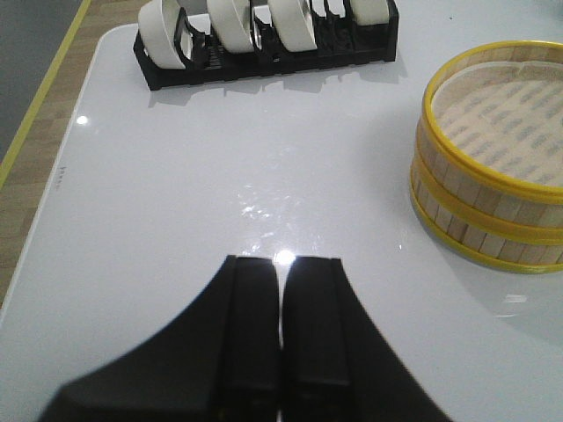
Which sits further from the lens, the spot at (262,379) or the spot at (418,170)?

That would be the spot at (418,170).

Guess how far the spot at (149,216) is from the lens. [centimeters] Round it.

About 55 cm.

how far away is the spot at (361,266) from the camera in this shot
[centimeters] Round it.

The spot at (361,266) sits about 47 cm away.

Camera-to-spot at (403,382) range? [centimeters] Round it.

Looks like 7 cm.

